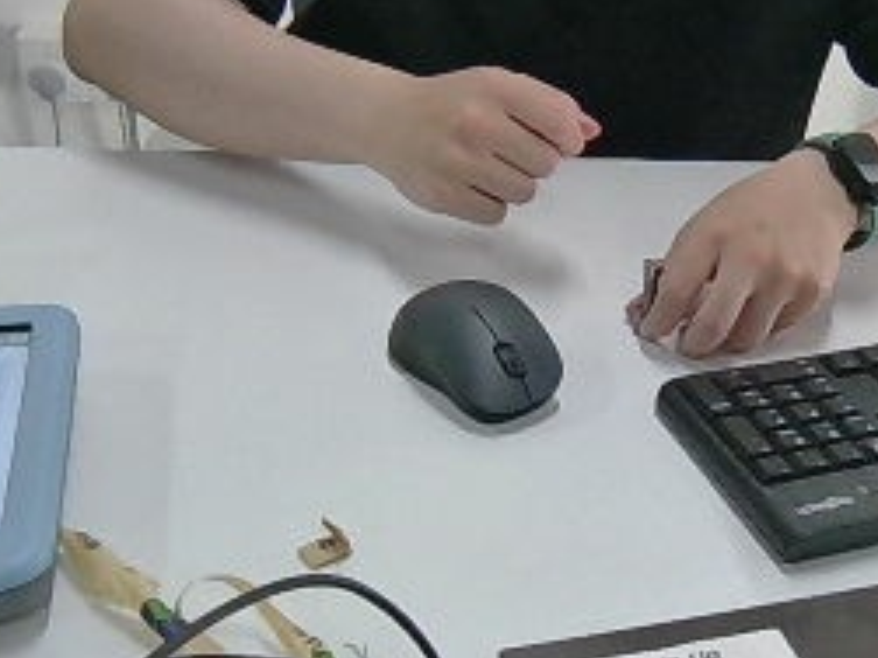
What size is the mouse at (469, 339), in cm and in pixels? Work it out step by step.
True size ~ 9.0 cm
Edges: (412, 299), (552, 397)
Apparent size = sqrt((552 - 412)**2 + (397 - 299)**2) = 171 px
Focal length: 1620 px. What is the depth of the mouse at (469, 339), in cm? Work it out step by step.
Depth = focal length * true size / apparent size = 1620 * 9.0 / 171 = 85.3 cm
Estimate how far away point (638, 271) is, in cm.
92.6
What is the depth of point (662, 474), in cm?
76.0
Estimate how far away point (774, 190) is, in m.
0.88
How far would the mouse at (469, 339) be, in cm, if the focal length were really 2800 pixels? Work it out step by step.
Depth = focal length * true size / apparent size = 2800 * 9.0 / 171 = 147.4 cm
